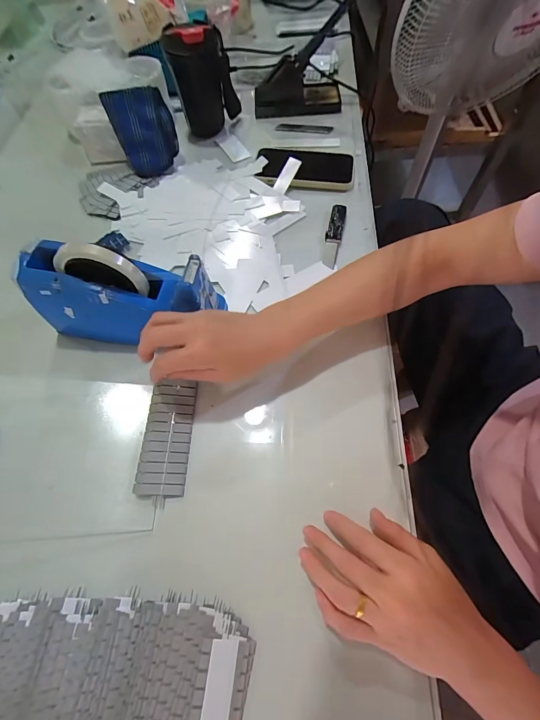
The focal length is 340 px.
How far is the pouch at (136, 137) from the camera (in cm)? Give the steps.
Edge pixels: (125, 88), (163, 174)
Physical span across the view ≈ 14.9 cm
Apparent span = √((163 − 125)² + (174 − 88)²) = 94 px
Distance = focal length × physical span / apparent span = 340 × 14.9 / 94 = 53.9 cm
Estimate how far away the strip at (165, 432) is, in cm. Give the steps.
Edge pixels: (174, 380), (157, 498)
Physical span across the view ≈ 12.9 cm
Apparent span = √((174 − 157)² + (498 − 380)²) = 119 px
Distance = focal length × physical span / apparent span = 340 × 12.9 / 119 = 36.9 cm
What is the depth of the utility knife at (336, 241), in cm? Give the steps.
Edge pixels: (340, 204), (327, 267)
Physical span across the view ≈ 9.2 cm
Apparent span = √((340 − 327)² + (267 − 204)²) = 64 px
Distance = focal length × physical span / apparent span = 340 × 9.2 / 64 = 48.9 cm
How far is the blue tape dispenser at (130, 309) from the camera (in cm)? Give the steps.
Edge pixels: (17, 285), (226, 307)
Physical span across the view ≈ 23.9 cm
Apparent span = √((226 − 17)² + (307 − 285)²) = 210 px
Distance = focal length × physical span / apparent span = 340 × 23.9 / 210 = 38.7 cm
